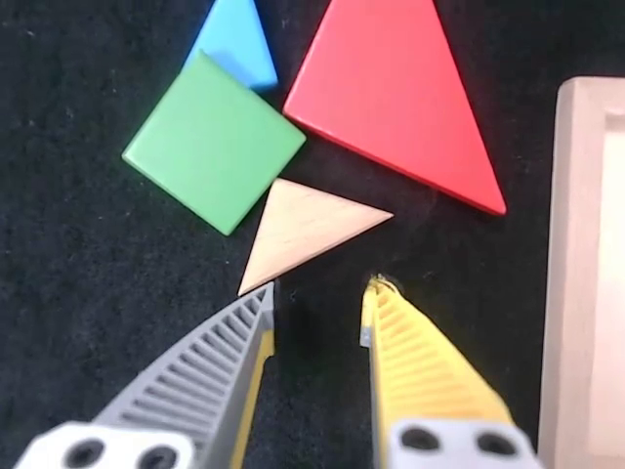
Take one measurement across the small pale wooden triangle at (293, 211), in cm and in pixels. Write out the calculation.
True span ≈ 2.4 cm
Edges: (277, 179), (316, 255)
Apparent span = √((316 - 277)² + (255 - 179)²) = 85 px
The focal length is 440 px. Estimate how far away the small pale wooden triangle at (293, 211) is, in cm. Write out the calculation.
Depth = focal length · true span / apparent span = 440 · 2.4 / 85 = 12.4 cm
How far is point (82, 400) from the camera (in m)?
0.133
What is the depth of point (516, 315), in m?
0.132
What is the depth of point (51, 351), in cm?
13.2
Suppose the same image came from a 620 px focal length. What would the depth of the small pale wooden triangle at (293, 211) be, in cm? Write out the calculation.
Depth = focal length · true span / apparent span = 620 · 2.4 / 85 = 17.5 cm
